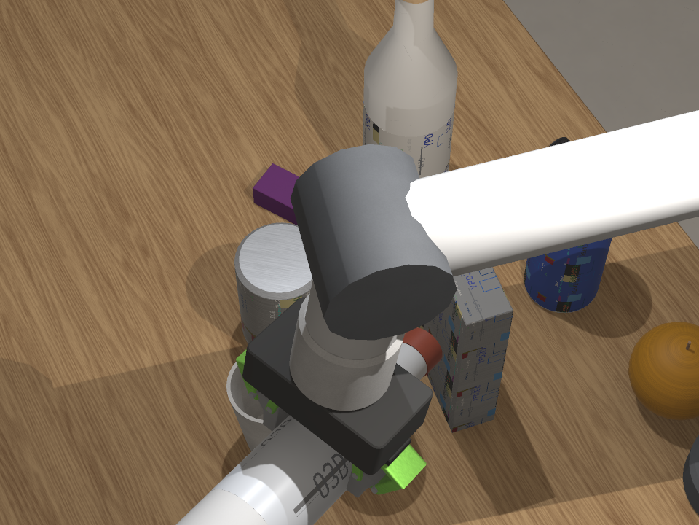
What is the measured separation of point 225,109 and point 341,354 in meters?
0.634

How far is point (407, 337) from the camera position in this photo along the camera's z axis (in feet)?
3.322

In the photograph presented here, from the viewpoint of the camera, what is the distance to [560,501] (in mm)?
1206

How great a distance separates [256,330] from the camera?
1.240 metres

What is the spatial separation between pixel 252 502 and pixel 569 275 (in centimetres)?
44.5

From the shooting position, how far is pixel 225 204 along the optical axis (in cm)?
136.3

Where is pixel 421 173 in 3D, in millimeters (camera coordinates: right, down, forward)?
(61, -76, 1262)

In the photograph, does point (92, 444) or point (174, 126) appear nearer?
point (92, 444)

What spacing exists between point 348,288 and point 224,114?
69.5 cm

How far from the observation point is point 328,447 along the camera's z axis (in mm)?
930

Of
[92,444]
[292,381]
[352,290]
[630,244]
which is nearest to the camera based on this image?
[352,290]

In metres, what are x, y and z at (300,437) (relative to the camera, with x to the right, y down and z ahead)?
(-0.031, 0.109, 0.930)

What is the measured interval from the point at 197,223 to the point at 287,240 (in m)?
0.167

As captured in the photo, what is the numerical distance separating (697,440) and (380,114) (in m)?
0.367

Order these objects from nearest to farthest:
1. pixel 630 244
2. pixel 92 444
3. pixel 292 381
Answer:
pixel 292 381 < pixel 92 444 < pixel 630 244

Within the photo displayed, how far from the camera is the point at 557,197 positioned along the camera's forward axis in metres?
0.767

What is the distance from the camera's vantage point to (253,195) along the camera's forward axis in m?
1.352

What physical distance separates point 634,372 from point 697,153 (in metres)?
0.476

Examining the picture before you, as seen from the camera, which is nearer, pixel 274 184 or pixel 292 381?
pixel 292 381

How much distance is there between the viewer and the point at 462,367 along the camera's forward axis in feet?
3.746

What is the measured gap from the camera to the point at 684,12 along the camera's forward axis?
8.834 feet

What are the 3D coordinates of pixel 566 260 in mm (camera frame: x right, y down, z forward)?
(179, -2, 1226)
